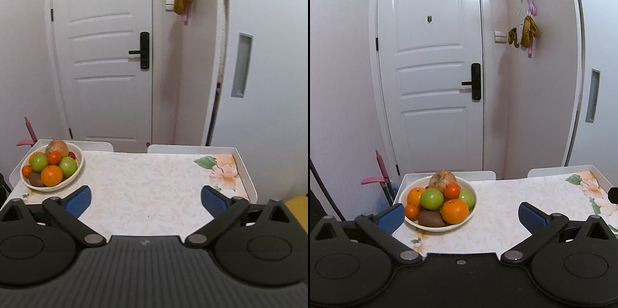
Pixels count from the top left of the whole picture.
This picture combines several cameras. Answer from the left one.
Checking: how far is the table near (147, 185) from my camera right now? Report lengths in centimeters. About 44 centimeters
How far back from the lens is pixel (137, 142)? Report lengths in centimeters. About 157 centimeters
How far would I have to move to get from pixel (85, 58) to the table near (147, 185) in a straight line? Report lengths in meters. About 1.14 meters
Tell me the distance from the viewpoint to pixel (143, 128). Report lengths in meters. About 1.47 meters
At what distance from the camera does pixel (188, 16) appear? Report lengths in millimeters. About 586 millimeters
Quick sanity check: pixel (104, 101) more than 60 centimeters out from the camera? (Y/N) Y
